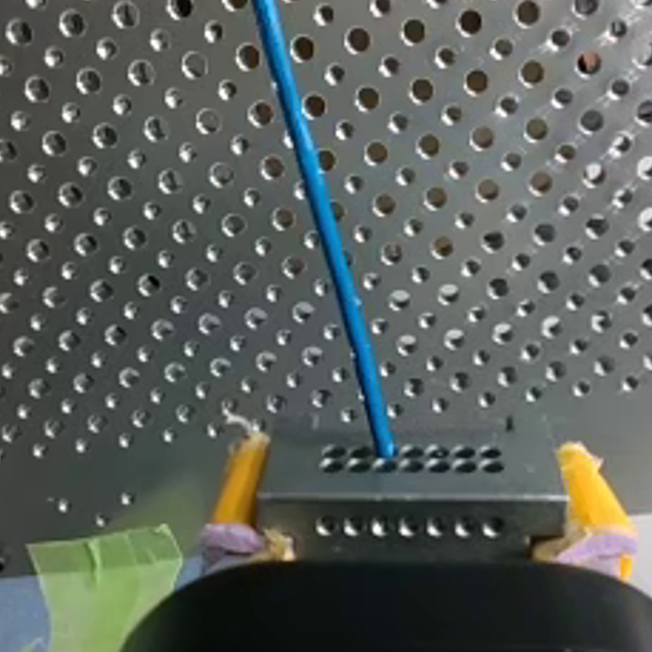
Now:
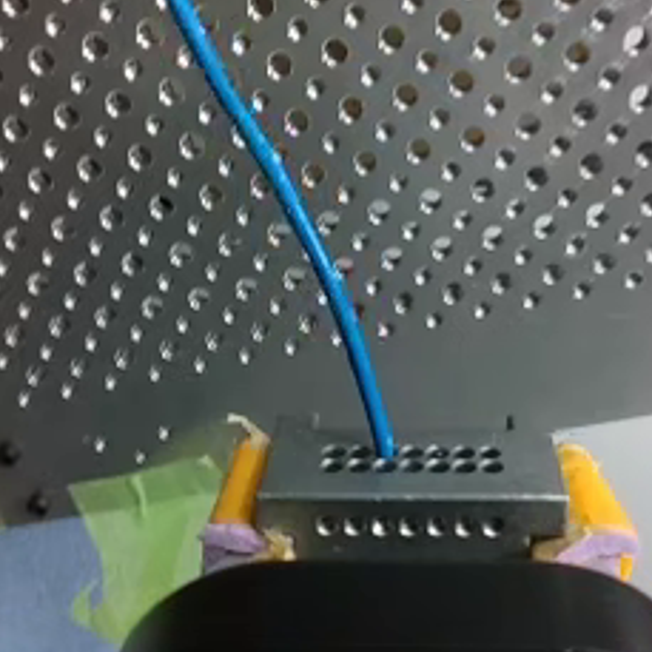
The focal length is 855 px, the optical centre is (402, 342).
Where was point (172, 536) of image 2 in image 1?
[122, 601]
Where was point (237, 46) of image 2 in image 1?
[236, 148]
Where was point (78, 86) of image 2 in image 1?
[84, 169]
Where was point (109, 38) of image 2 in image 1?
[119, 130]
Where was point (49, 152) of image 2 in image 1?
[50, 226]
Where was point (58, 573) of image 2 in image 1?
[6, 632]
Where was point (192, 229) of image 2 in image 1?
[175, 307]
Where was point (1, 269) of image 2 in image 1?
out of view
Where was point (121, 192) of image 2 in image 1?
[113, 268]
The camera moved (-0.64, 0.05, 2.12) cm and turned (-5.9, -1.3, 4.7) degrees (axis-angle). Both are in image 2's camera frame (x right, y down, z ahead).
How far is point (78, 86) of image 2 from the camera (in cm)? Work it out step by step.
Match in image 1: (84, 169)
Lens distortion: small
Corrected for the turn = (84, 169) rotated by (5.9, 1.3, -4.7) degrees = (81, 104)
Shift in y = 104 - 86 = 18 px
Pixels from centre = 104 - 342 = -238 px
Depth = (focal length * move down - pixels from centre * move ahead) / shift = (855 * 0.05 - (-238) * 2.12) / 18 = (42.75 - (-504.56)) / 18 = 547.31 / 18 = 30.4 cm
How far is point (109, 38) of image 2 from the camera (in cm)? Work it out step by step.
Match in image 1: (119, 130)
Lens distortion: small
Corrected for the turn = (119, 130) rotated by (5.9, 1.3, -4.7) degrees = (112, 60)
Shift in y = 60 - 38 = 22 px
Pixels from centre = 60 - 342 = -282 px
Depth = (focal length * move down - pixels from centre * move ahead) / shift = (855 * 0.05 - (-282) * 2.12) / 22 = (42.75 - (-597.84)) / 22 = 640.59 / 22 = 29.1 cm
